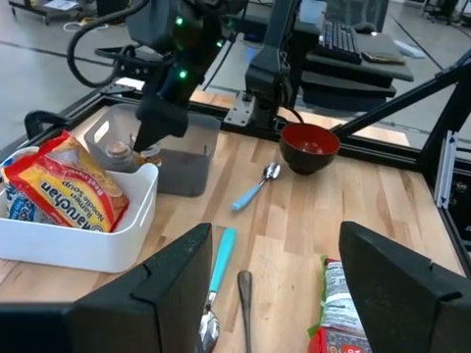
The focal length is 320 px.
Which vertical edge of the picture, left or right, is furthest from the red bowl seen at (308, 157)? -> Left
If this photo were rotated a quarter turn anticlockwise, which part would the red bowl seen at (308, 157) end up in, bottom or top? -> Top
Pulling the white bin seen at (21, 240) to centre it in the picture: is the trailing edge its right or left side? -> Left
